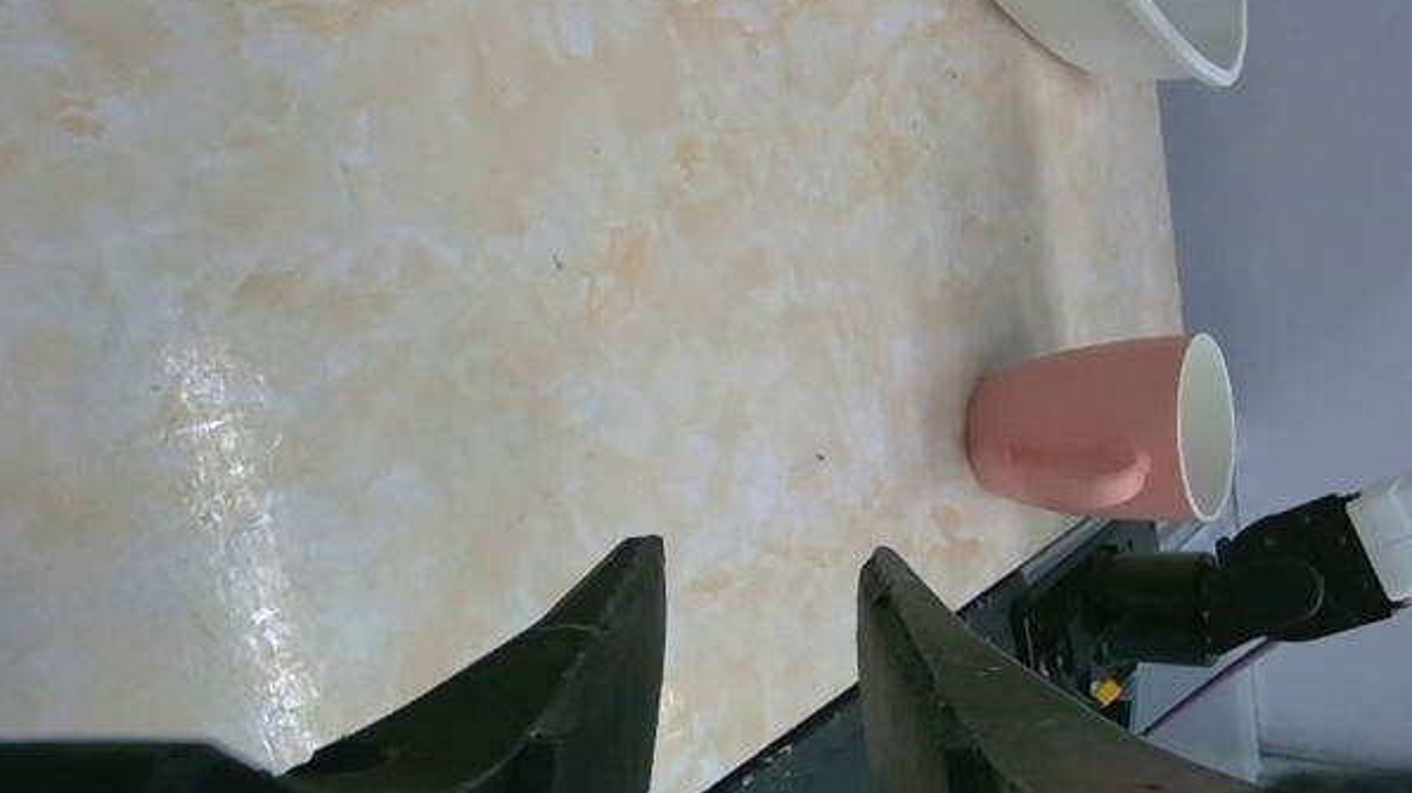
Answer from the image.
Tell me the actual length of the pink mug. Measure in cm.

Measured along its longest side, the pink mug is about 12.2 cm.

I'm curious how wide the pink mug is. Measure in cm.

The span of the pink mug from edge to edge is 7.4 cm.

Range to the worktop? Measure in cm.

Looking through the camera, the worktop is about 22.3 cm away.

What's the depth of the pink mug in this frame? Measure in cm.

The z-distance from the camera to the pink mug is 43.3 cm.

